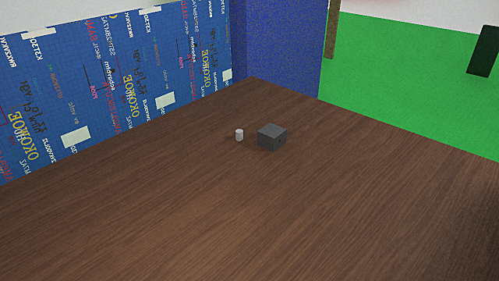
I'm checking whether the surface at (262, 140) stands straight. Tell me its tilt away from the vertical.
0°
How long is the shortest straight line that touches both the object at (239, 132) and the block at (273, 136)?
0.05 m
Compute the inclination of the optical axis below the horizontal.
34°
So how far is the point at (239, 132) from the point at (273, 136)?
0.11 m
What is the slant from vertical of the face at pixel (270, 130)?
90°
